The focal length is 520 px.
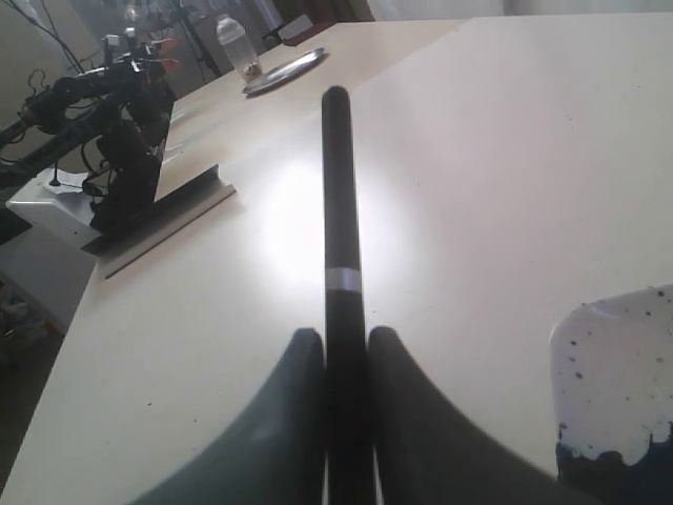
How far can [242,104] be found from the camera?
4.727ft

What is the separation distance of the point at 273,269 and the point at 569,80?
35.9 cm

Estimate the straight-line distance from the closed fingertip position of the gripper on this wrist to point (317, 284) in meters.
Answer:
0.315

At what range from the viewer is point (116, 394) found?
443 millimetres

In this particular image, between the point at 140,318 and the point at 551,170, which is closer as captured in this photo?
the point at 551,170

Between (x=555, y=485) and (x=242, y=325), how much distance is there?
0.393 m

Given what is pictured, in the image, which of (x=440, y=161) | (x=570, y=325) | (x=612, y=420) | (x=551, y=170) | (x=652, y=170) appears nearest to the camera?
(x=612, y=420)

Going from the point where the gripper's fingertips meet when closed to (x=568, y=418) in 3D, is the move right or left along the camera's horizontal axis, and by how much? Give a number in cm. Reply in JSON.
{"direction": "right", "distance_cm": 9.5}

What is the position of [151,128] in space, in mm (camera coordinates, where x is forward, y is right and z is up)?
(1616, -569, 313)

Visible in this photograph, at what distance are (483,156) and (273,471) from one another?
0.456m

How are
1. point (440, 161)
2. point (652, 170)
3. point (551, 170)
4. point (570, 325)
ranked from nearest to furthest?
point (570, 325)
point (652, 170)
point (551, 170)
point (440, 161)

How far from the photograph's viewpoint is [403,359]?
99 mm

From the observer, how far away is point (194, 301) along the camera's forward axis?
524mm

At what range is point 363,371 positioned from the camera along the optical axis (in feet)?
0.345

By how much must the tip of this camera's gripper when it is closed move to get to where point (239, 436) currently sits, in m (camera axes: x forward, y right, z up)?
(-0.043, -0.016, 0.003)

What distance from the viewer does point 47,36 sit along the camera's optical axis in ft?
4.398

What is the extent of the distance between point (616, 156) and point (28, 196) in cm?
145.1

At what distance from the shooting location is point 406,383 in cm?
9.0

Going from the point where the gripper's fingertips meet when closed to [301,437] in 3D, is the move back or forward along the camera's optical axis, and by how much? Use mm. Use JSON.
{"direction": "back", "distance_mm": 41}

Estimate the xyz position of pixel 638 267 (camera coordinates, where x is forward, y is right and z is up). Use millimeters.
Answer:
(286, 166, -21)

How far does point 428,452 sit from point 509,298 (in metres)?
0.261

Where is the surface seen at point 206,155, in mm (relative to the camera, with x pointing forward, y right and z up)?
(1099, -273, 158)

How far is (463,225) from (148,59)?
1.070 m

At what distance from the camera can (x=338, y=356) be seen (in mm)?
107

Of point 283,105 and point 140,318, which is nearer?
point 140,318

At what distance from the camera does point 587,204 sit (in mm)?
353

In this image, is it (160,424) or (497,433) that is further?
(160,424)
